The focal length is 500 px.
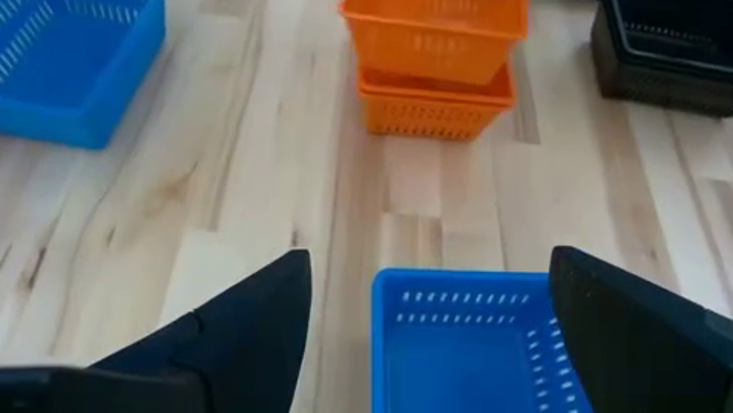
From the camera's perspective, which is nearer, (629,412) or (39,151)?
(629,412)

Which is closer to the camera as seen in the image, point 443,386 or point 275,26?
point 443,386

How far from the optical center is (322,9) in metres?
0.468

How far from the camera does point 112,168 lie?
1.165ft

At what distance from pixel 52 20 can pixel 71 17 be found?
0.014 meters

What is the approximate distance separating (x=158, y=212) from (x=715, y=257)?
1.359ft

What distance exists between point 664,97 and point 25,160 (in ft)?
1.709

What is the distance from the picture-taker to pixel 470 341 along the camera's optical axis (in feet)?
1.028

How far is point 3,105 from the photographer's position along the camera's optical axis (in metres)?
0.314

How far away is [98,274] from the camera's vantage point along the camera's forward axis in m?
0.316

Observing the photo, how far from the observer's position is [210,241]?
1.101 feet

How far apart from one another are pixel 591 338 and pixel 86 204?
339 mm

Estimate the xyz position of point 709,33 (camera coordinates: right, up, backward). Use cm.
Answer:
(35.1, 17.7, -48.3)

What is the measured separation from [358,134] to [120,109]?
0.178m

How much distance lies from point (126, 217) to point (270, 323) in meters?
0.295

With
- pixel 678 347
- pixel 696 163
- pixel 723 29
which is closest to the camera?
pixel 678 347

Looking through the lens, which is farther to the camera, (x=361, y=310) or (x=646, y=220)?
(x=646, y=220)

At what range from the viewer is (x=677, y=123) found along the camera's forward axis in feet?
1.459

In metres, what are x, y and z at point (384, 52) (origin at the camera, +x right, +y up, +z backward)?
(0.012, 0.101, -0.321)

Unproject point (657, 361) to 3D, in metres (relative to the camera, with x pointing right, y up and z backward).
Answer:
(0.042, -0.022, -0.071)

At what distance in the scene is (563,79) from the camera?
458 millimetres

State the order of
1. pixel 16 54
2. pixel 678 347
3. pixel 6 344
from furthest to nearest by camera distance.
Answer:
1. pixel 16 54
2. pixel 6 344
3. pixel 678 347

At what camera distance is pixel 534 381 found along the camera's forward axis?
302 mm
